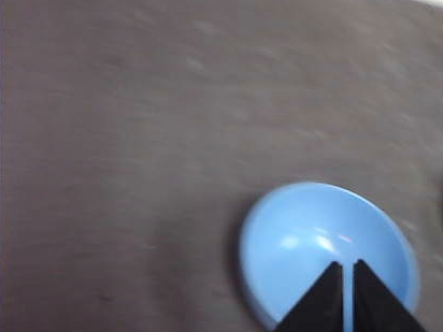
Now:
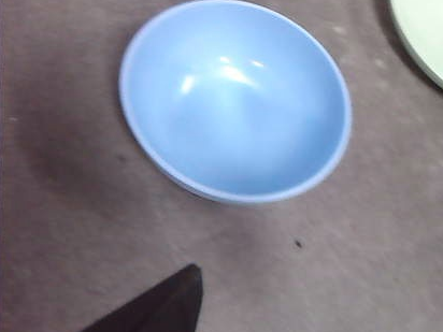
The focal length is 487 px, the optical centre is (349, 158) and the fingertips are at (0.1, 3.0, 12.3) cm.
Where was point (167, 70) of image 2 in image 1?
[277, 230]
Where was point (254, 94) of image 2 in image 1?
[338, 262]
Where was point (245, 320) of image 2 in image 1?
out of view
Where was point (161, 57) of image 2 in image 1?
[276, 220]
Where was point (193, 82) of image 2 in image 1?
[293, 243]
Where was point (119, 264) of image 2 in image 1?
out of view
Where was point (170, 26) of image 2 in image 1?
[290, 197]
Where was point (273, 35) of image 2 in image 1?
[364, 219]
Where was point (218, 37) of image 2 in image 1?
[323, 213]
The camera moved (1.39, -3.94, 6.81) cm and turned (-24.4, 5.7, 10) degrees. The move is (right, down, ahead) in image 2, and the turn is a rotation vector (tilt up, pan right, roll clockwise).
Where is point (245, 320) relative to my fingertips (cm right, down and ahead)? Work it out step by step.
In image 1: out of view, so can't triangulate
Depth ≈ 29.9 cm
Right of the camera = (x - centre x) * depth / focal length = (245 - 349) * 29.9 / 487 = -6.4 cm
Down from the camera = (y - centre y) * depth / focal length = (320 - 158) * 29.9 / 487 = 9.9 cm
From the fingertips = (right, down, depth) - fingertips = (-6.4, 9.9, 29.9) - (0.1, 3.0, 12.3) = (-6.5, 6.9, 17.6) cm
Between the fingers? no
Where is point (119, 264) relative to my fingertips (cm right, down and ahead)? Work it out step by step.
In image 1: out of view, so can't triangulate
Depth ≈ 28.4 cm
Right of the camera = (x - centre x) * depth / focal length = (119 - 349) * 28.4 / 487 = -13.4 cm
Down from the camera = (y - centre y) * depth / focal length = (264 - 158) * 28.4 / 487 = 6.2 cm
From the fingertips = (right, down, depth) - fingertips = (-13.4, 6.2, 28.4) - (0.1, 3.0, 12.3) = (-13.5, 3.2, 16.1) cm
Between the fingers? no
